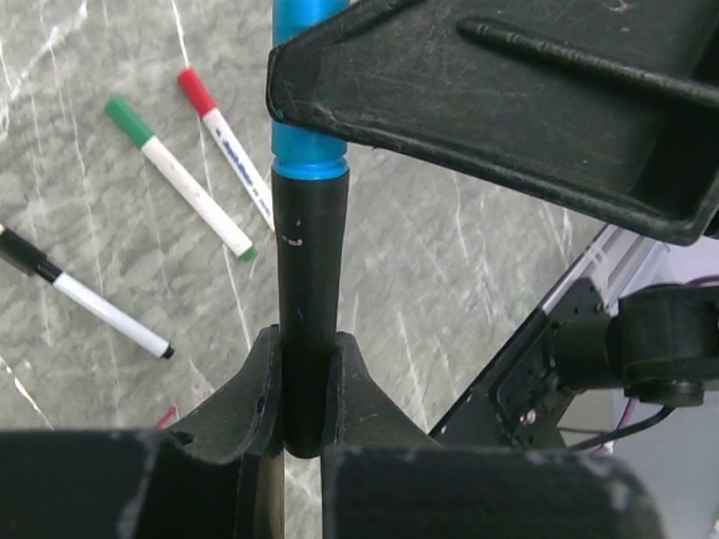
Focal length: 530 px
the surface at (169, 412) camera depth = 28.6 cm
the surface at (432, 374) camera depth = 40.5 cm
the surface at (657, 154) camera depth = 9.4 cm
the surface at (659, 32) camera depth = 9.0 cm
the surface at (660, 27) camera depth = 9.0 cm
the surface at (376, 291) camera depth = 39.1 cm
